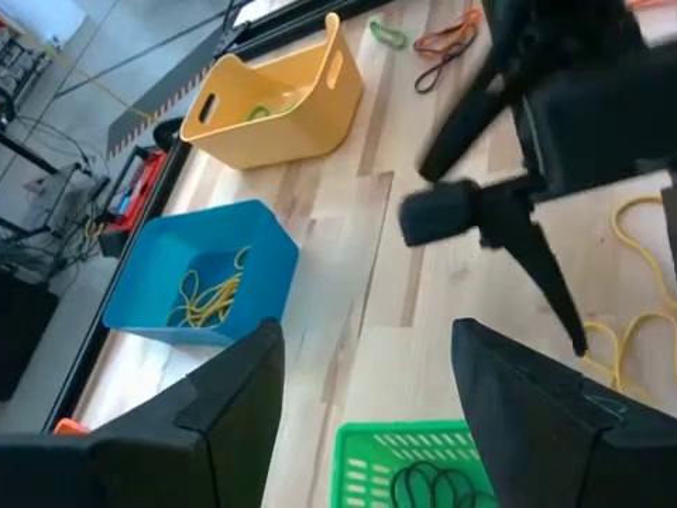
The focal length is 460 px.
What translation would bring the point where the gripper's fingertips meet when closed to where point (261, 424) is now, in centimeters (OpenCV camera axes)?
(-2.2, 1.1, -2.7)

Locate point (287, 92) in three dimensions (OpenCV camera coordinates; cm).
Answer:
(-6.7, -21.0, 59.5)

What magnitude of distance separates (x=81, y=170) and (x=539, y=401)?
12.009 feet

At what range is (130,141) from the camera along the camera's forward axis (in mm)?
3130

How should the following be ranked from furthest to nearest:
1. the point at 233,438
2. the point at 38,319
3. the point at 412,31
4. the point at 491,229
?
the point at 38,319 > the point at 412,31 > the point at 491,229 > the point at 233,438

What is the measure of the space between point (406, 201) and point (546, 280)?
7.9 cm

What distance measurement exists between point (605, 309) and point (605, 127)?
16.2 cm

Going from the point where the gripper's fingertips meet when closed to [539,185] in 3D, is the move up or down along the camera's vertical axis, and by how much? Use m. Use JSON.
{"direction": "up", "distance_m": 0.052}

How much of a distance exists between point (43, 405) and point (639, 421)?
2626 millimetres

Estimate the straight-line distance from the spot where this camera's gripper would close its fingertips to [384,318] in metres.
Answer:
0.256

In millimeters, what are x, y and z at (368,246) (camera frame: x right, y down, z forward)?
(27, -7, 406)

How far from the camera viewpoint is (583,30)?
0.639 feet

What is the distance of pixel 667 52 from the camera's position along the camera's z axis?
15.3 cm

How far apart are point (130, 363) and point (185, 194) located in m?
0.239

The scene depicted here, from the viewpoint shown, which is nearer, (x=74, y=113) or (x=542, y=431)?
(x=542, y=431)

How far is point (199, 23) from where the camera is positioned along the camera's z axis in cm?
353.5

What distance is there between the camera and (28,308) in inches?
94.63

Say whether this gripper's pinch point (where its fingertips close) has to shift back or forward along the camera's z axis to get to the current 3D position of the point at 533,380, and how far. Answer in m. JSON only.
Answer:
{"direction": "back", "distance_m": 0.036}

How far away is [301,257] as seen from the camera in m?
0.444

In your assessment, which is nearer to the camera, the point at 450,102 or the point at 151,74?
the point at 450,102

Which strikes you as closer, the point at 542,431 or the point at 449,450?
the point at 542,431

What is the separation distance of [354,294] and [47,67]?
6.295 meters

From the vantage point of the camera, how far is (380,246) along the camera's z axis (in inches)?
15.73

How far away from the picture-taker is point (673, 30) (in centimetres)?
35.1

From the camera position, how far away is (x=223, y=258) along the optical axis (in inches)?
19.81

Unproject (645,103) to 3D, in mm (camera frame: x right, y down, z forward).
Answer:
(101, -50, 152)

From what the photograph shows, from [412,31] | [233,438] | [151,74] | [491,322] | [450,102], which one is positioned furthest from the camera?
[151,74]
